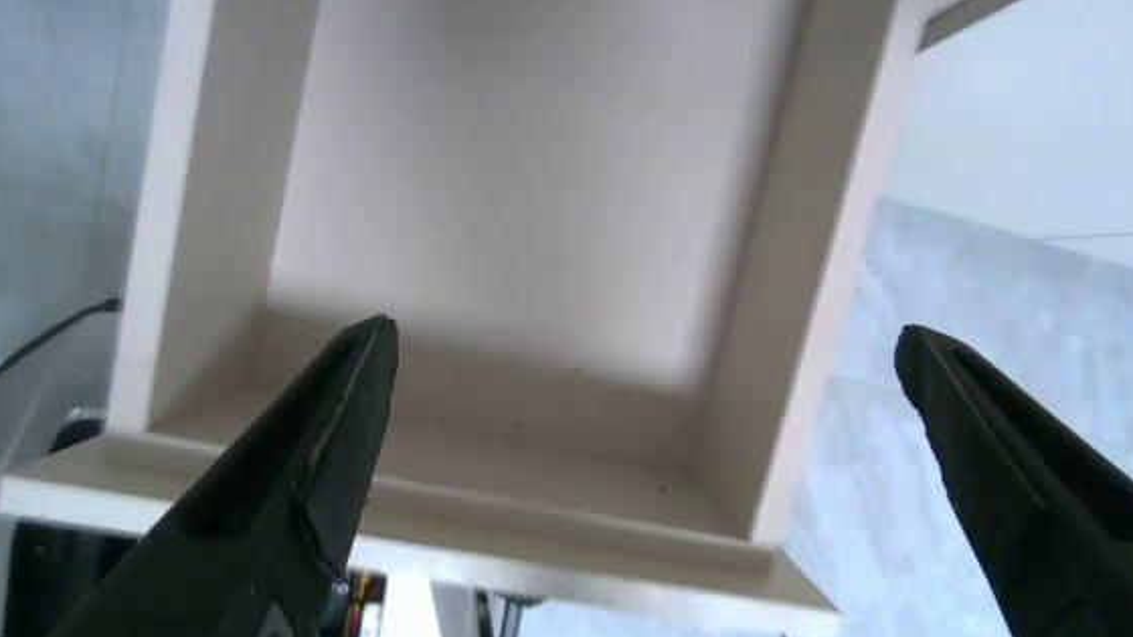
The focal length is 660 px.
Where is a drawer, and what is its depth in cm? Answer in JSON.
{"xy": [563, 176], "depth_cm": 47.2}
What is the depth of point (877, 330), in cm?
89.6
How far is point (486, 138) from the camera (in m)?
0.46
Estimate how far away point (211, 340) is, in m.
0.38
